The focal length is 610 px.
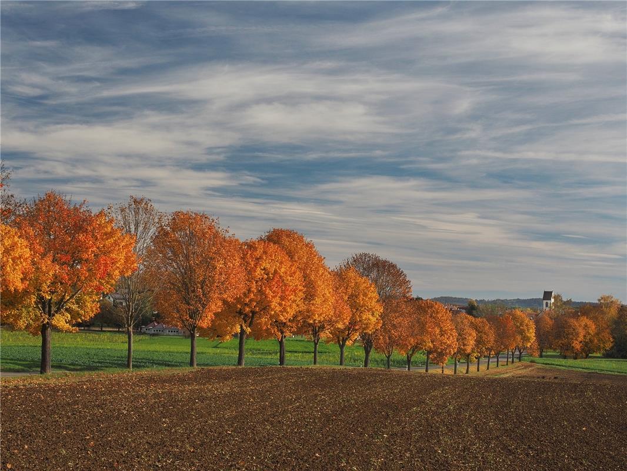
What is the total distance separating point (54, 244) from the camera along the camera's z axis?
40.3 metres

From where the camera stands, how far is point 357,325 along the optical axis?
7631 centimetres

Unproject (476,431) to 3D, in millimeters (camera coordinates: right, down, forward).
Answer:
(7489, 9000, 28094)

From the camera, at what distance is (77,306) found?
4384 centimetres

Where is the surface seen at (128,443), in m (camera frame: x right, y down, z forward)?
(-6.25, 7.03, 20.70)

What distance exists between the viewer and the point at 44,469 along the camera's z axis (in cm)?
1689

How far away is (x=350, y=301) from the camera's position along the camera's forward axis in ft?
250

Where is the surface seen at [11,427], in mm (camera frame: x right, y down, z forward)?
(-10674, 6766, 21641)

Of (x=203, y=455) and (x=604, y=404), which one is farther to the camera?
(x=604, y=404)

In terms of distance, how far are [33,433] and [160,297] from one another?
1253 inches

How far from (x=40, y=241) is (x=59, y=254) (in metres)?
1.43

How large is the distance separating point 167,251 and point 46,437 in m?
32.3

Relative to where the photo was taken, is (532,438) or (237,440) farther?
(532,438)

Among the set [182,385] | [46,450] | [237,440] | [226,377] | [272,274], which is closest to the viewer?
[46,450]

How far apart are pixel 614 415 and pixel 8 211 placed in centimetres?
4064

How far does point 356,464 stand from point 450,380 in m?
39.1

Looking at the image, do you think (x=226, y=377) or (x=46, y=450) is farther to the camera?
(x=226, y=377)

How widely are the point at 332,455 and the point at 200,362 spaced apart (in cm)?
5850

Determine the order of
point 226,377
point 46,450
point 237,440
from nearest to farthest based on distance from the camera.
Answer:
1. point 46,450
2. point 237,440
3. point 226,377

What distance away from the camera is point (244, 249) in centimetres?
5728

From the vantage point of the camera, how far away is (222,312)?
187 ft

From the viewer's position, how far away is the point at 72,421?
925 inches

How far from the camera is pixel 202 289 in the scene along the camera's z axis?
51.4m
